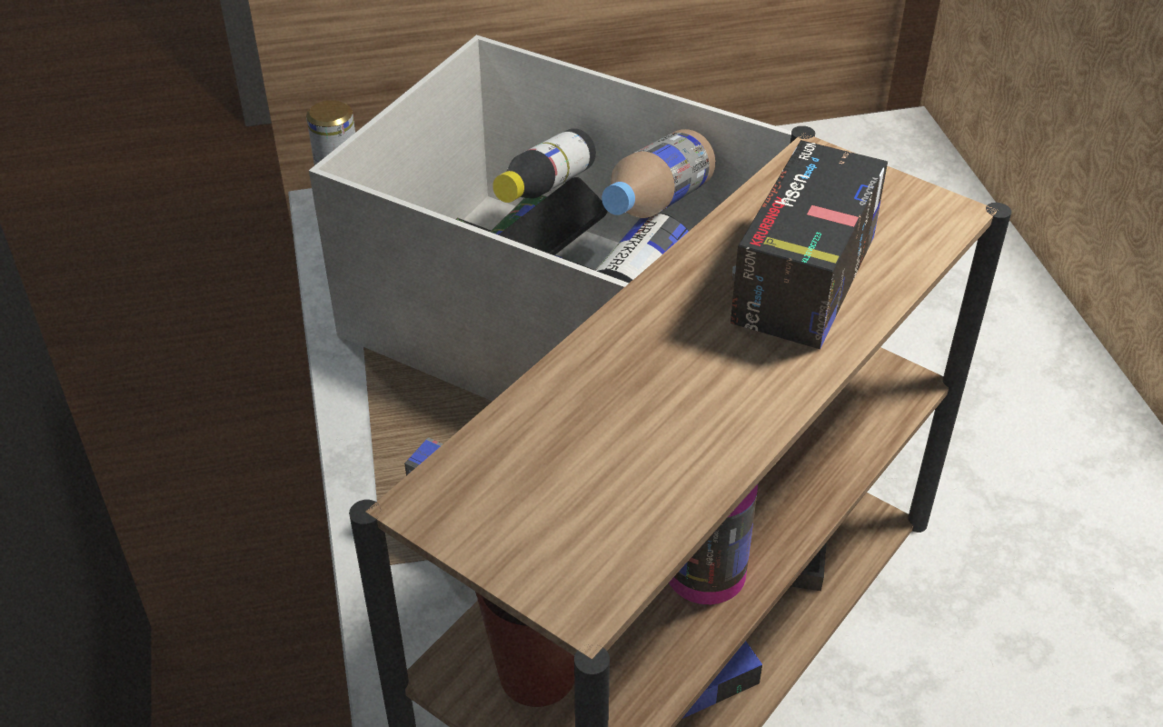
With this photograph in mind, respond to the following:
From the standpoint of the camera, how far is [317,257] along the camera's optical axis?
158.8 centimetres

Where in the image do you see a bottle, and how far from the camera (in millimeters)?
[546,166], 1415 millimeters

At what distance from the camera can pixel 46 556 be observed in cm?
160.4

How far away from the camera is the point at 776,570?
1.01 metres

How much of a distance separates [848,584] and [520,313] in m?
0.40

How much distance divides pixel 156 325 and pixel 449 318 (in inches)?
60.93

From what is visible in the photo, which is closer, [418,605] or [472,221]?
[418,605]

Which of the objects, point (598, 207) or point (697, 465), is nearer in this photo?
point (697, 465)

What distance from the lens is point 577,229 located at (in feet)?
4.71

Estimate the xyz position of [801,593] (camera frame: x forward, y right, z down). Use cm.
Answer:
(122.4, 19.9, 20.8)

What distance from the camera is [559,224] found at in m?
1.45

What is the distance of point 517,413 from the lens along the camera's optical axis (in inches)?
34.65

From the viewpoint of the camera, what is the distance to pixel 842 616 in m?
1.21

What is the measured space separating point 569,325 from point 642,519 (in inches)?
18.98

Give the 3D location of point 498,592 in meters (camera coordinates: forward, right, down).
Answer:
(0.776, -0.048, 0.131)

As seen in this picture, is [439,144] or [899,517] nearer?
[899,517]

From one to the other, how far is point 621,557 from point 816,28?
1.25m

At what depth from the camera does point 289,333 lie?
271.4cm
